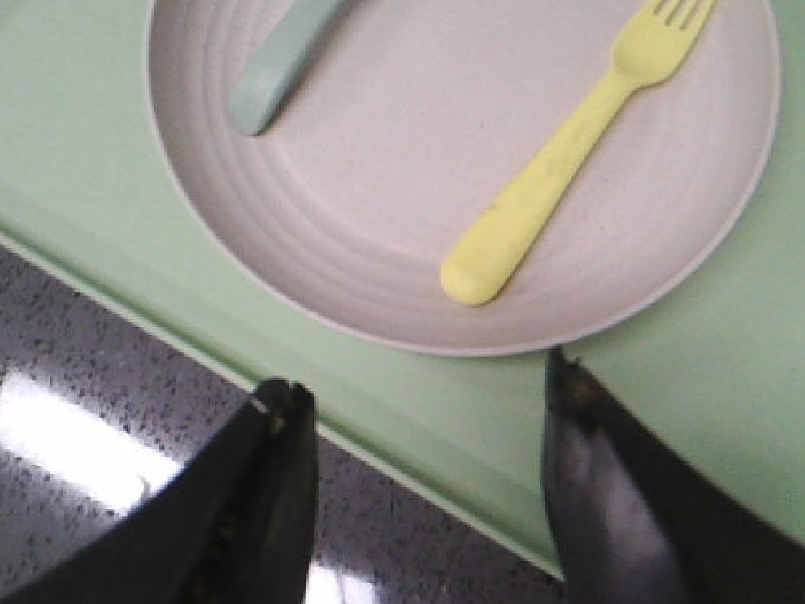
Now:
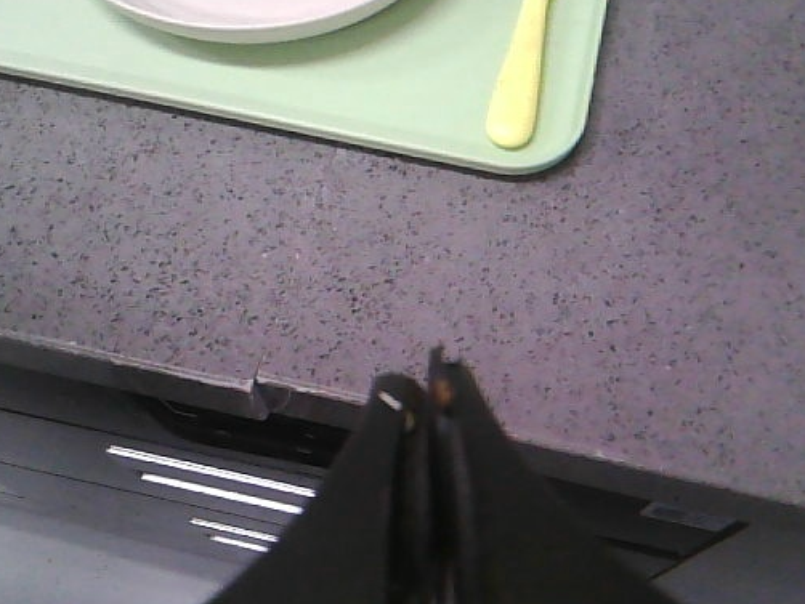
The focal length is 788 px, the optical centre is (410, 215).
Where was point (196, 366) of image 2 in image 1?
out of view
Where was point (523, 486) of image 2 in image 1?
on the gripper
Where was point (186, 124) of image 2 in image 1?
hidden
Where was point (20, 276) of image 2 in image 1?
out of view
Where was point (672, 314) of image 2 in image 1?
out of view
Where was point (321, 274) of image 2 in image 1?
out of view
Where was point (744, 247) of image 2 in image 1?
out of view
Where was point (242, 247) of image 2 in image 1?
out of view
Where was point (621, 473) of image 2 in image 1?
out of view
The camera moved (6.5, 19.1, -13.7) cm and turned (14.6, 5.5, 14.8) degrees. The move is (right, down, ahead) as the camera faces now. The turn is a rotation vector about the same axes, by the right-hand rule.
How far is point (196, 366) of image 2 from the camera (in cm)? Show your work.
In image 1: out of view, so can't triangulate
Estimated depth ≈ 31.4 cm
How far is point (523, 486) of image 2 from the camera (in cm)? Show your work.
In image 1: it moves with the camera, so can't triangulate
Estimated depth ≈ 8.1 cm
